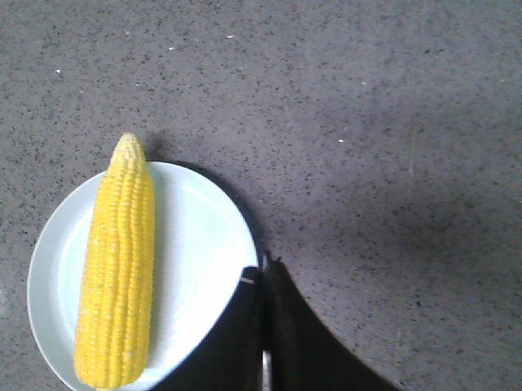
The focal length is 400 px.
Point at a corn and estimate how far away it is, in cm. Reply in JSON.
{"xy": [111, 344], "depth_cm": 27.1}
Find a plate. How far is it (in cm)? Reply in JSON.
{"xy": [205, 248], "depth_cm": 31.0}
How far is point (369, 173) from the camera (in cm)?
30.6
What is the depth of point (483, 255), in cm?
28.4
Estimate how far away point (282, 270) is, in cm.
10.6
